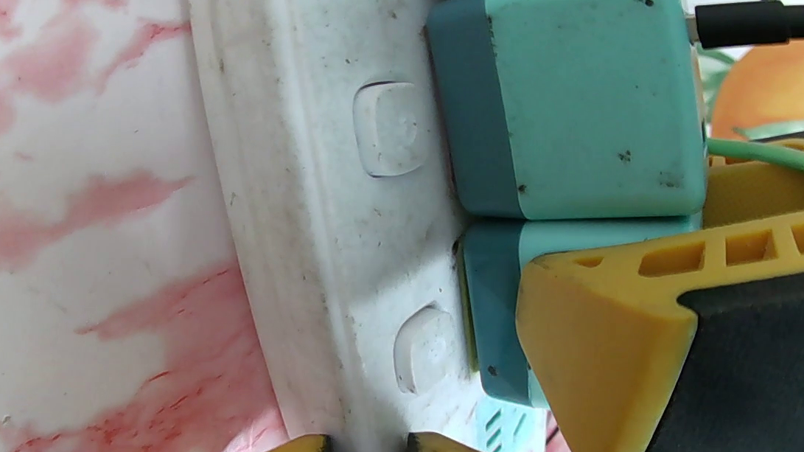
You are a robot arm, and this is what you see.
**Starting your eye at the end teal cube plug seen at (491,307) in the image and moving it to the dirty white plastic power strip seen at (299,122), does your gaze move right or left?**
left

**Viewed upside down, would the end teal cube plug seen at (491,307) look lower in the photo than the dirty white plastic power strip seen at (299,122)?**
no

**From the camera's view, which of right or left makes the statement 'the end teal cube plug seen at (491,307) lies to the ___ of the dirty white plastic power strip seen at (299,122)' untrue?**
left

